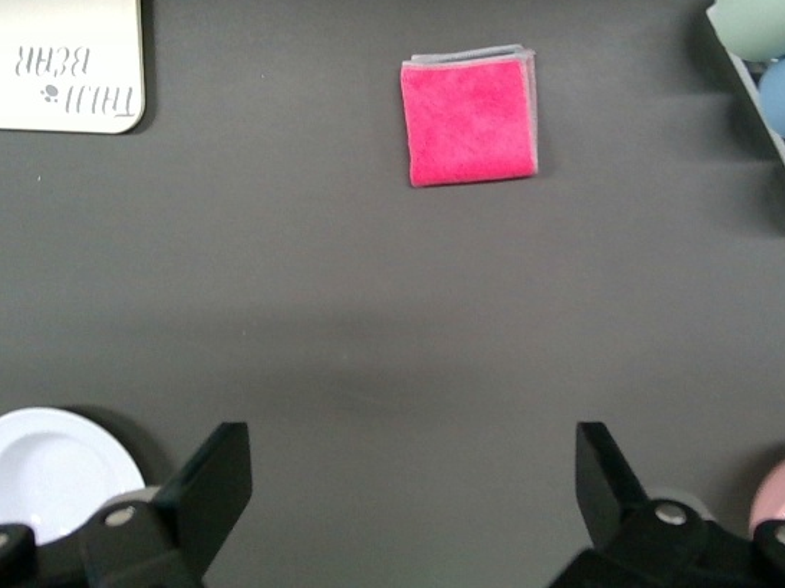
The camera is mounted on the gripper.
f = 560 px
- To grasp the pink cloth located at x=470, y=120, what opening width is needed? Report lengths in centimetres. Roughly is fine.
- 12 cm.
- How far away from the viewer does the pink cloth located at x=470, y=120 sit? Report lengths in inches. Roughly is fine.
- 20 in.
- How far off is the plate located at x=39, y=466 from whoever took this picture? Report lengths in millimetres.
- 639 mm.
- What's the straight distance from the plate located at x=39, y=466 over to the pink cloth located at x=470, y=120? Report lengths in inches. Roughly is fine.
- 25 in.
